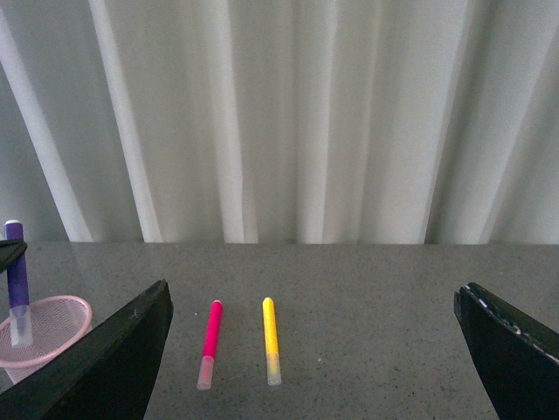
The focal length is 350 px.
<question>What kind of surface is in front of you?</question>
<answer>A dark grey, speckled tabletop.</answer>
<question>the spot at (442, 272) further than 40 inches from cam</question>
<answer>No</answer>
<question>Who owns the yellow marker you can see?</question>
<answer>I can't tell from the photo.</answer>
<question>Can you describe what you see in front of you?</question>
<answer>A pink marker and a yellow marker lie side by side on a dark grey surface, with a pale curtain behind. At the left, a purple marker is held upright over a light pink basket-like container by something dark at the edge of the view. Your own black gripper fingers show at both sides.</answer>
